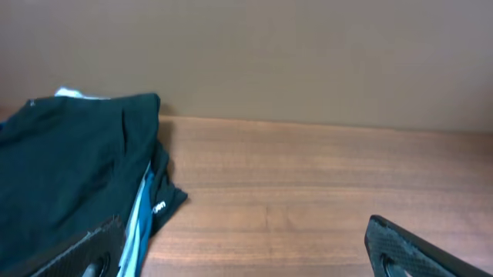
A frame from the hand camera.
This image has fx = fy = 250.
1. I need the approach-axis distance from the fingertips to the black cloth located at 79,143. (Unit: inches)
11.6 in.
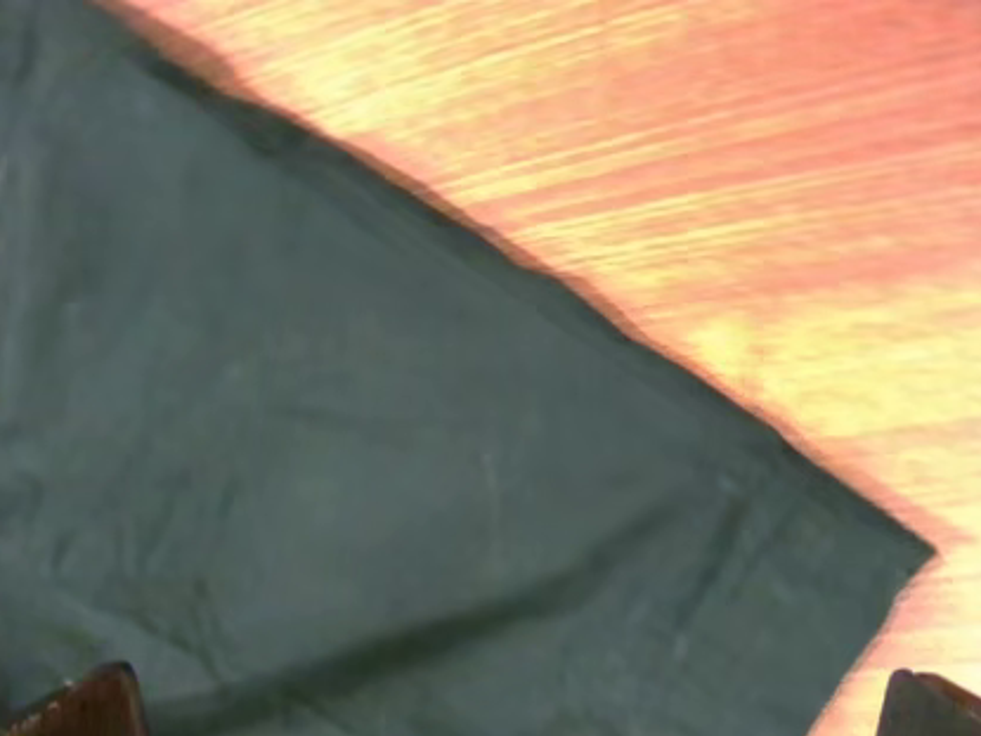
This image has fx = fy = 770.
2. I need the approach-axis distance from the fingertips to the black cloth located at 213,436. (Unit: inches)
8.6 in.
